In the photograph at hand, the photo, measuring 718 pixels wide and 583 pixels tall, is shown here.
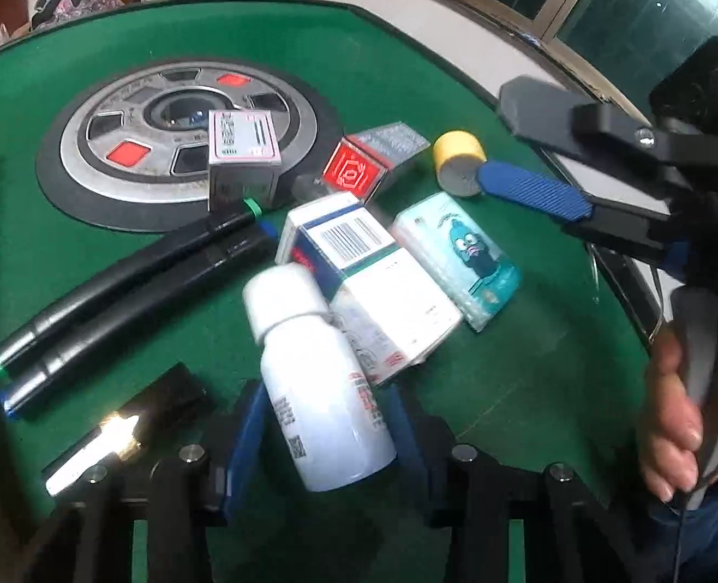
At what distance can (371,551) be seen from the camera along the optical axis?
0.107 meters

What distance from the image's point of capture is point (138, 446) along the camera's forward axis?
0.290 ft

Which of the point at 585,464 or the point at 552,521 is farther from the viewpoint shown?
the point at 585,464

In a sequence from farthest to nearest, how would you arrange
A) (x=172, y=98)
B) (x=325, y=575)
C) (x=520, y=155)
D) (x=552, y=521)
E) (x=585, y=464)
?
(x=520, y=155), (x=172, y=98), (x=585, y=464), (x=325, y=575), (x=552, y=521)

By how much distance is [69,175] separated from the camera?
136 mm

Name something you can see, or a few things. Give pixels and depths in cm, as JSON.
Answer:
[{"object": "barcode", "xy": [347, 237], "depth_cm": 13.3}, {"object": "white bottle", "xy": [323, 386], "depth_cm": 10.2}, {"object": "yellow jar", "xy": [460, 160], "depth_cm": 21.6}, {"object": "green table", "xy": [411, 79], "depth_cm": 35.9}, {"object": "grey box", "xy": [241, 157], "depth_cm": 13.8}, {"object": "teal cartoon pack", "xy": [466, 256], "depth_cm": 18.5}]

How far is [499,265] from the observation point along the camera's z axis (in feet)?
0.634

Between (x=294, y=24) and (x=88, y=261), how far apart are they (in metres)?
0.452

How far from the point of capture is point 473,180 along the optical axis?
0.751 feet

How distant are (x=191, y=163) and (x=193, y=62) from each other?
167 millimetres

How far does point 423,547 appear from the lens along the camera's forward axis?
0.114 m

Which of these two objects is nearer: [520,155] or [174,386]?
[174,386]

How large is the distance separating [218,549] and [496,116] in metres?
0.526

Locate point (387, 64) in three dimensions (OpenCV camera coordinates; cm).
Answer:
(4.4, -29.6, 36.5)

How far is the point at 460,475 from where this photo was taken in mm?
71

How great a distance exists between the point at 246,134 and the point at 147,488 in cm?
15.4

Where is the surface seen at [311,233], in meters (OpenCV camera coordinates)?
(-0.018, -0.023, 0.128)

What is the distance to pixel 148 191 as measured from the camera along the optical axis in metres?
0.151
